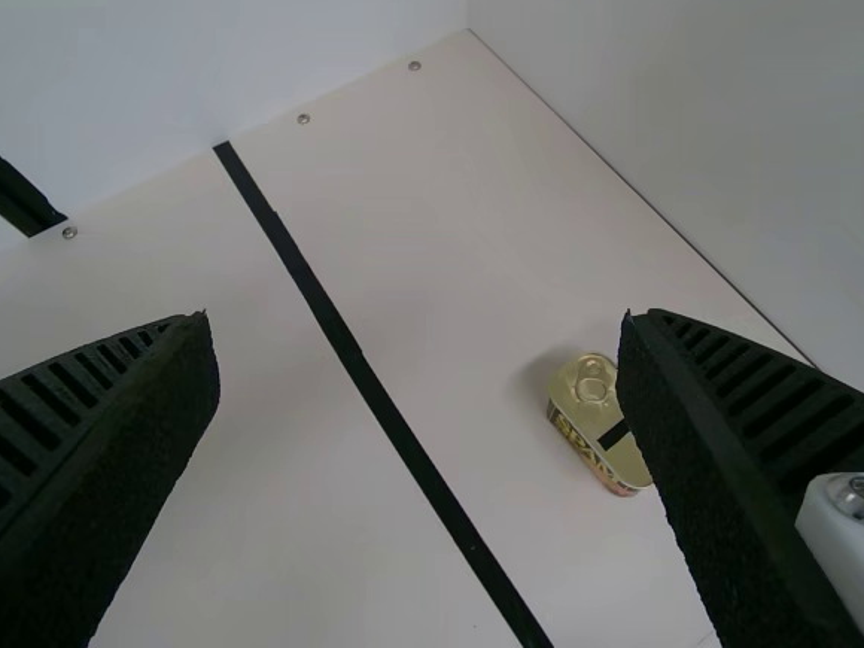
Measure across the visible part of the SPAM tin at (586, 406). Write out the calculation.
Actual size ≈ 10.0 cm
Endpoints: (571, 359), (614, 492)
Size in pixels = √((614 - 571)² + (492 - 359)²) = 140 px
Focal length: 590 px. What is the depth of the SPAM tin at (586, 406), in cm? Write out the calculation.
Distance from the camera = focal length × actual size / size in pixels = 590 × 10.0 / 140 = 42.1 cm
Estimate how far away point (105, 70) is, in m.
0.496
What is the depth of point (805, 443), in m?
0.075
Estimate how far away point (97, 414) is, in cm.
8.2
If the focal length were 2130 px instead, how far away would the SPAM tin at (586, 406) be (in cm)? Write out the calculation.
Distance from the camera = focal length × actual size / size in pixels = 2130 × 10.0 / 140 = 152.1 cm
